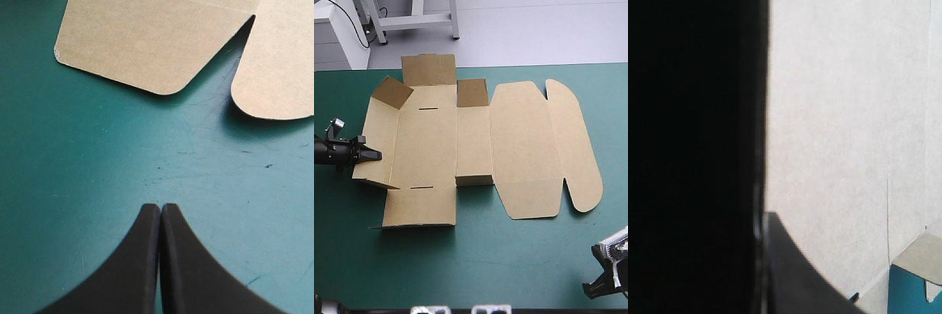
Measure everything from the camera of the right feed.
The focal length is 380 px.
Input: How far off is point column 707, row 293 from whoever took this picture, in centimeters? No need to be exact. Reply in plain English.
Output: Point column 707, row 293 is at a depth of 7 cm.
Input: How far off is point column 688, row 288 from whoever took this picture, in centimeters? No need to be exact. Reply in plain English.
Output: Point column 688, row 288 is at a depth of 8 cm.
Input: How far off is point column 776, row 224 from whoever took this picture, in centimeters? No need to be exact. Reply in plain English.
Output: Point column 776, row 224 is at a depth of 11 cm.
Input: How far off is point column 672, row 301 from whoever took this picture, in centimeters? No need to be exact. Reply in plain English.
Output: Point column 672, row 301 is at a depth of 7 cm.
